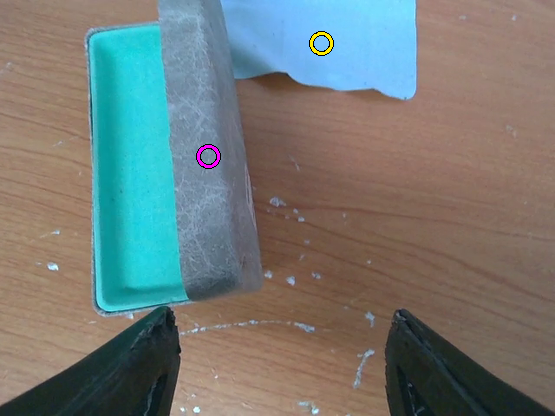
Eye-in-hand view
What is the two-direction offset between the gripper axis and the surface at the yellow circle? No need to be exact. 25mm right, 65mm up.
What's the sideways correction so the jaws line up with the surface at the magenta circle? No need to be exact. 24mm left.
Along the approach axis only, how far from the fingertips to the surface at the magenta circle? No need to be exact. 32mm.
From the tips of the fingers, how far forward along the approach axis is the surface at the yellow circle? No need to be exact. 173mm.
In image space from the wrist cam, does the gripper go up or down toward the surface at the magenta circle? Up.
